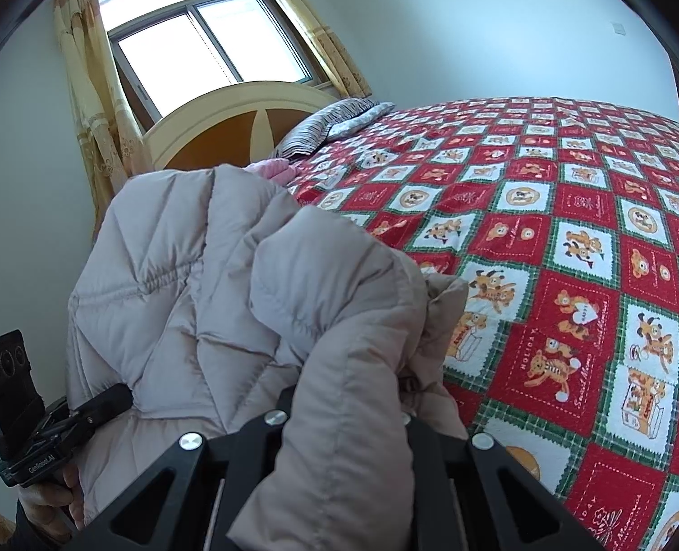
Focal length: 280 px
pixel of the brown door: not in view
the bed located at (566, 240) distance to camera: 234 millimetres
the surface at (307, 243)/the surface at (172, 215) farther from lens: the surface at (172, 215)
the headboard located at (232, 123) → the surface at (368, 162) length: 908 millimetres
